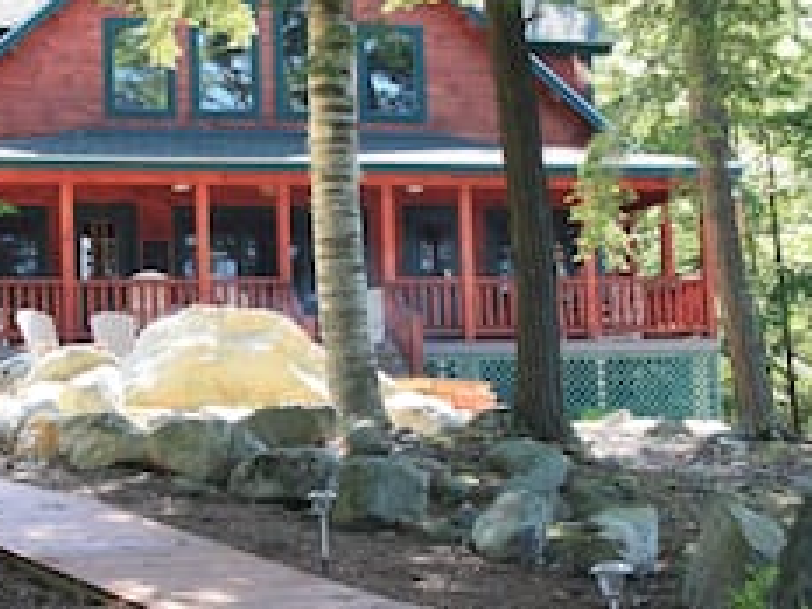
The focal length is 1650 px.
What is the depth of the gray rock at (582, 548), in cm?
739.8
